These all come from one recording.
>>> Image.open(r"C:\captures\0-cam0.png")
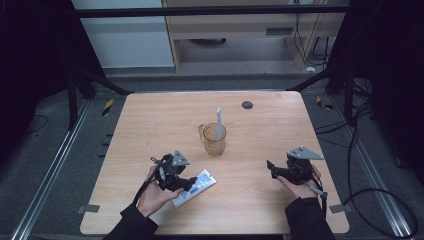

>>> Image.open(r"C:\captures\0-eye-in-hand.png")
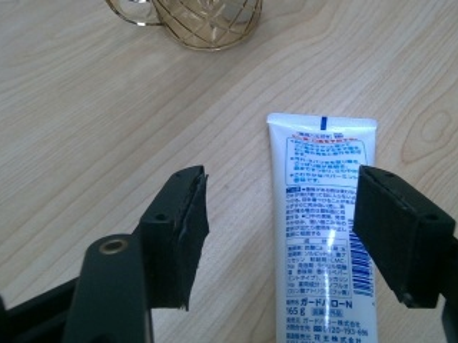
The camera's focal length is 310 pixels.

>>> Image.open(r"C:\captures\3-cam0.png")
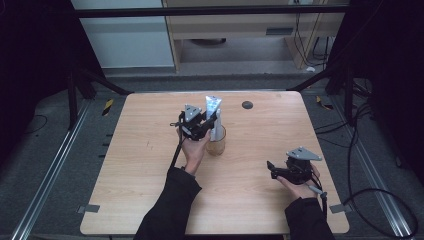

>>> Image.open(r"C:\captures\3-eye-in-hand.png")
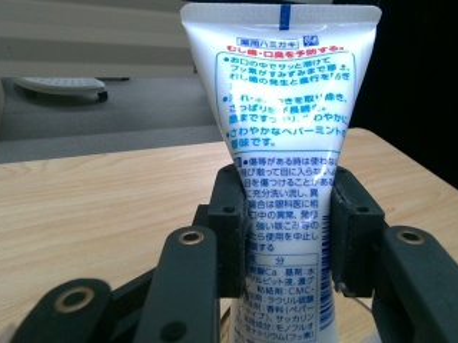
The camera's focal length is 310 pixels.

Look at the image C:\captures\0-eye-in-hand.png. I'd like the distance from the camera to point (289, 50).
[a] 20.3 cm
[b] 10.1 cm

[a]

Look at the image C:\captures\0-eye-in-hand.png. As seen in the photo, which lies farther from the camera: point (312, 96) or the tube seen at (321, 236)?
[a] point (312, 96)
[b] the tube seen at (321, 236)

[a]

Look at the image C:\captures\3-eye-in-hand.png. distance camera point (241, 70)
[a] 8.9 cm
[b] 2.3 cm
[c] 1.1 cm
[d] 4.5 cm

[a]

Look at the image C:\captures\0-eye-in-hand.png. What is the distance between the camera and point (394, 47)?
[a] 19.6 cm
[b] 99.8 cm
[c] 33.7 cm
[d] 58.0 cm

[a]

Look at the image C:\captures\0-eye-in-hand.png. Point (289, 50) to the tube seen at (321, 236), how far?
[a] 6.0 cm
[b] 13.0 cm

[b]

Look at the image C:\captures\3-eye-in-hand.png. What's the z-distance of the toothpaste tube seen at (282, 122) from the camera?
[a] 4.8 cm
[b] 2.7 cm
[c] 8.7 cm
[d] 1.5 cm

[c]

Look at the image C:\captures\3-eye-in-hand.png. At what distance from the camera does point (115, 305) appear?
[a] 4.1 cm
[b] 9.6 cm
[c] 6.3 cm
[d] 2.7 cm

[c]

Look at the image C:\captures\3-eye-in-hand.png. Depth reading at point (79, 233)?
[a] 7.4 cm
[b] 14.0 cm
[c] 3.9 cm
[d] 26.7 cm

[d]

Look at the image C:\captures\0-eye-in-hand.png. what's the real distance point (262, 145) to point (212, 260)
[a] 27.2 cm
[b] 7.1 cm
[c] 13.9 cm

[b]

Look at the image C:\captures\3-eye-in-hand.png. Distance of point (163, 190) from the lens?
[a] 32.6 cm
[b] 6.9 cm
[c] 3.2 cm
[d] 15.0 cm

[a]

